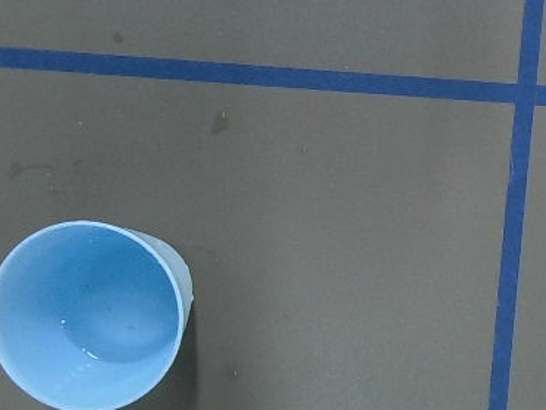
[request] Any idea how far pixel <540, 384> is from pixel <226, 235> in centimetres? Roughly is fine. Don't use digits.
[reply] eighteen centimetres
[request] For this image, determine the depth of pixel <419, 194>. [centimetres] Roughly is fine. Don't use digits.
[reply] thirty-four centimetres
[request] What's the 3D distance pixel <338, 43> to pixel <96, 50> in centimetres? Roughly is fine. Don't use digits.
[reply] twelve centimetres
